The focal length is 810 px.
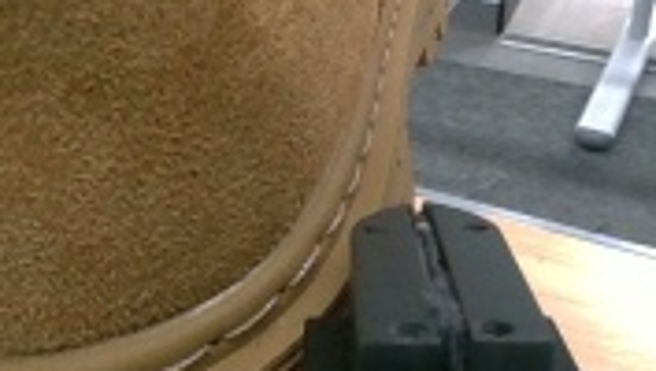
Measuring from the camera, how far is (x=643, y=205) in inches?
51.59

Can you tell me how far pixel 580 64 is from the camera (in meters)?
1.614

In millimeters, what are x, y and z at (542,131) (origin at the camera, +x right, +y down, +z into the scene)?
(394, -97, 1466)

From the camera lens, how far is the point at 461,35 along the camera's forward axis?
1.727m

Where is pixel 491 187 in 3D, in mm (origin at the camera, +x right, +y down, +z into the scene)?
(279, 4, 1370)

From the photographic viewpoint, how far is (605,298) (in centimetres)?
37.1

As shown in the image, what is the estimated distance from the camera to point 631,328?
0.357 metres

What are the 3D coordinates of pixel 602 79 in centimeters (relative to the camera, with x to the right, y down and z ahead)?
(52.2, -19.9, 152.4)

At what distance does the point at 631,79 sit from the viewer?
59.64 inches

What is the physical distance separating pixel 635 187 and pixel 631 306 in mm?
1051

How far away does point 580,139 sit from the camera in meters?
1.423

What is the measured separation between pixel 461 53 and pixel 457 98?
0.509 ft

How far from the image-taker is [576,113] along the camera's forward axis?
1503mm

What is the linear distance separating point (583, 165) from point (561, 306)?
3.556 ft

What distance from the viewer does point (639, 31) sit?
1.603m
